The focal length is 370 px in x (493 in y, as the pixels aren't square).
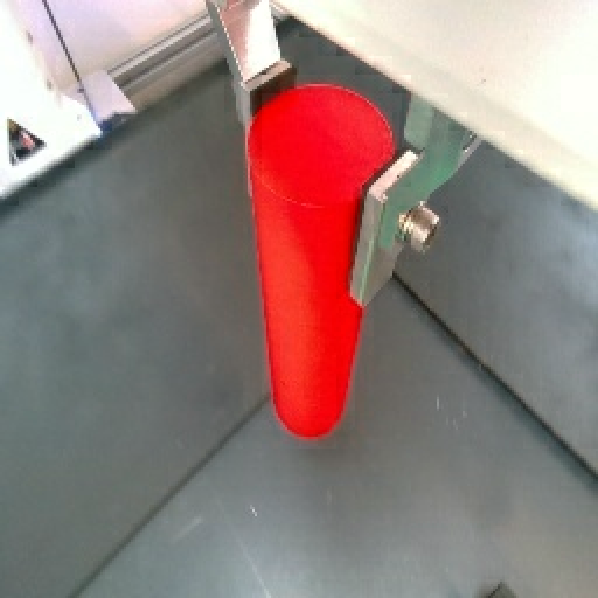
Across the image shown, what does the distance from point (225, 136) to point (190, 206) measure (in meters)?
0.056

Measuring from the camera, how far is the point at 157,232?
30.1 centimetres

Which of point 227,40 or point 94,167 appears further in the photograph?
point 94,167

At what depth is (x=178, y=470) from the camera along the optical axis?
12.72 inches

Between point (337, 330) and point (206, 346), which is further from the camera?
point (206, 346)

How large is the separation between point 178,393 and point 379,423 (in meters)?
0.185

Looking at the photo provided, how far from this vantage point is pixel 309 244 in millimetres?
124

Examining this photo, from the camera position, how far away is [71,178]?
0.274 metres

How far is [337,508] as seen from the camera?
0.316 metres

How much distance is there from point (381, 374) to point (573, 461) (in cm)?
17.2

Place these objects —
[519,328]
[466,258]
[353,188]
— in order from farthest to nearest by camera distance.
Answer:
[466,258] > [519,328] > [353,188]

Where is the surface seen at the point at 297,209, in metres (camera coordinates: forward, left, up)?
(0.116, -0.002, 0.022)

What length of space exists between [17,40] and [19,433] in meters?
0.285

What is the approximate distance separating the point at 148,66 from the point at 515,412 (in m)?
0.751

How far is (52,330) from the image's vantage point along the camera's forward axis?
0.897ft

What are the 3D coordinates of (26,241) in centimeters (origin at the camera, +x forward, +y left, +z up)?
(26.4, 19.3, 3.3)

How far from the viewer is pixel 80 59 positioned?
2.287 ft

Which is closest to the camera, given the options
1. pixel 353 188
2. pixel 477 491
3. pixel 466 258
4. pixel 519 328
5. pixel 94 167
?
pixel 353 188

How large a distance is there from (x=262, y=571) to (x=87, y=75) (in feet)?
2.426

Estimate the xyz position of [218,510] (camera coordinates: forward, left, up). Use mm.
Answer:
(321, 65, -138)

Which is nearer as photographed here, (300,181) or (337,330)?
(300,181)

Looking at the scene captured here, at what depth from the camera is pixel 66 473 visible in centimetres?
28.4

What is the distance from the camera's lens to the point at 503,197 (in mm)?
339
